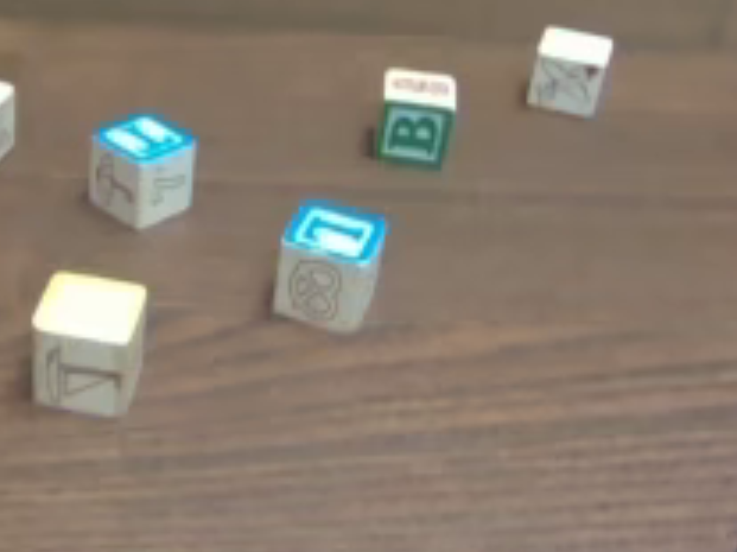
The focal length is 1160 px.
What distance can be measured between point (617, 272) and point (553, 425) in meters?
0.100

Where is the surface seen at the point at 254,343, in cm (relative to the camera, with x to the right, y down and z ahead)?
(-3.9, 2.3, 39.4)

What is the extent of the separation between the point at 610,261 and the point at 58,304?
22.4 cm

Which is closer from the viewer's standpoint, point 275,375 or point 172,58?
point 275,375

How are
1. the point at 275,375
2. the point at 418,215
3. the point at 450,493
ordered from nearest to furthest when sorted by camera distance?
the point at 450,493 → the point at 275,375 → the point at 418,215

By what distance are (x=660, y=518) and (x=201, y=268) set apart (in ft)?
0.556

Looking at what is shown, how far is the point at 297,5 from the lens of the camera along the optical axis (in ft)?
2.055

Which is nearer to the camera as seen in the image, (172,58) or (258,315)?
(258,315)

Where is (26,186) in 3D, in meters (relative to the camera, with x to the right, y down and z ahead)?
(-0.137, -0.035, 0.452)

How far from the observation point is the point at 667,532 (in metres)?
0.357

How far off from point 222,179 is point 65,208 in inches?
2.73

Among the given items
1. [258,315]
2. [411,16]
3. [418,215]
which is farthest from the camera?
[411,16]

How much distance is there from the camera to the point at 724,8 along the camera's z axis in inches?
26.21

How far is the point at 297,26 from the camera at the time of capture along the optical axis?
0.634m

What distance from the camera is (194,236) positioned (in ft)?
1.450

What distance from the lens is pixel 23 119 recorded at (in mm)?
497

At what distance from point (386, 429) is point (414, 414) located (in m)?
0.012

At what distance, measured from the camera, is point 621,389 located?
0.407 meters

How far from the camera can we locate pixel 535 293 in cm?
44.7

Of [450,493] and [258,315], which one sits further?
[258,315]

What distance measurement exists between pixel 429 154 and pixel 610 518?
7.82 inches

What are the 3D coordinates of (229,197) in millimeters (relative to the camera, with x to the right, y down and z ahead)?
(-56, -32, 468)

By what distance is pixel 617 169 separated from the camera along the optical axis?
0.537 meters
